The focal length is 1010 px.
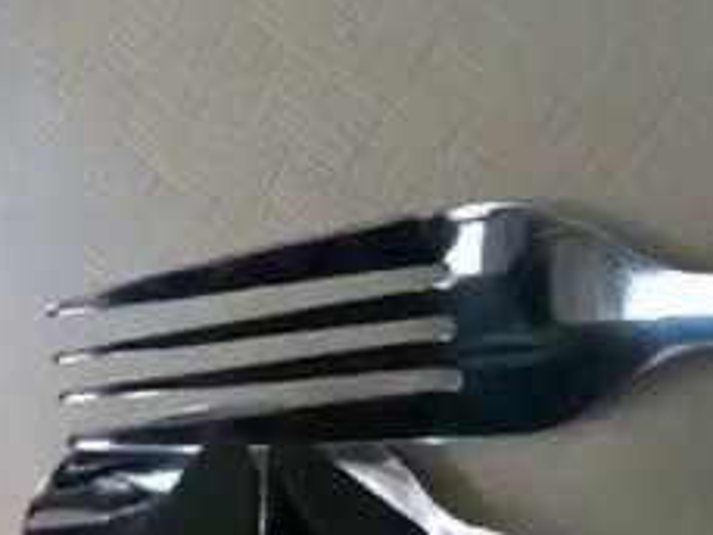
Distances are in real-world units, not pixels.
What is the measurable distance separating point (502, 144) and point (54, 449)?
0.080m

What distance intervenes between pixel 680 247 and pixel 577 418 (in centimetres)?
2.0

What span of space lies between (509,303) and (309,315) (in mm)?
25

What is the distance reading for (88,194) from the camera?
0.461 ft

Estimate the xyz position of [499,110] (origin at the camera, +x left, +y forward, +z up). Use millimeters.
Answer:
(-15, 115, 17)

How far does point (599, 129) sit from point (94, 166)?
68 mm

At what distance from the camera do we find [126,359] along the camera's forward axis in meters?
0.137

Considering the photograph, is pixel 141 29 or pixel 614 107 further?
pixel 141 29

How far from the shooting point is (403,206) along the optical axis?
0.397 ft

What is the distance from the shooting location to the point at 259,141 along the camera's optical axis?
0.127 meters

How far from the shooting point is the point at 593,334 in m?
0.107

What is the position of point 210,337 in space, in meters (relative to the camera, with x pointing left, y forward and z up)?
(0.019, 0.130, -0.009)

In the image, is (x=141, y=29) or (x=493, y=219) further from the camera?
(x=141, y=29)

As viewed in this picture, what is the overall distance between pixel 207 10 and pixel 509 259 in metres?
0.051

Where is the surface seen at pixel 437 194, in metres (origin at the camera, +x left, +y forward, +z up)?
(-0.009, 0.119, 0.008)

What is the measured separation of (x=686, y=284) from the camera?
0.336ft

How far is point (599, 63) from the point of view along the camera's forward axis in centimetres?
11.0

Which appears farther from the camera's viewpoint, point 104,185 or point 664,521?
point 104,185

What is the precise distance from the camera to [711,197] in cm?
10.4

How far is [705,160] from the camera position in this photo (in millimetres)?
105
